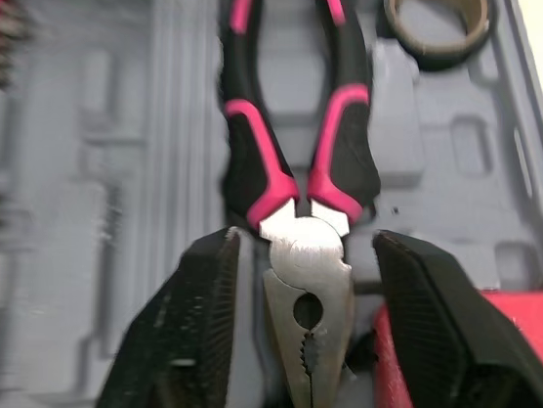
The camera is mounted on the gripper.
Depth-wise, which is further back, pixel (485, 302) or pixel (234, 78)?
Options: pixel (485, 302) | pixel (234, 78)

pixel (234, 78)

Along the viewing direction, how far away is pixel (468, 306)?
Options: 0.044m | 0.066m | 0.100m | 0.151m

0.066m

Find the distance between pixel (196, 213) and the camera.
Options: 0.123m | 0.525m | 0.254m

0.123m

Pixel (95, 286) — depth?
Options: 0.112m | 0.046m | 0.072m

0.112m

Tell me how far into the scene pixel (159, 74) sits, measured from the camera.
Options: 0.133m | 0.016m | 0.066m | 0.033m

0.133m

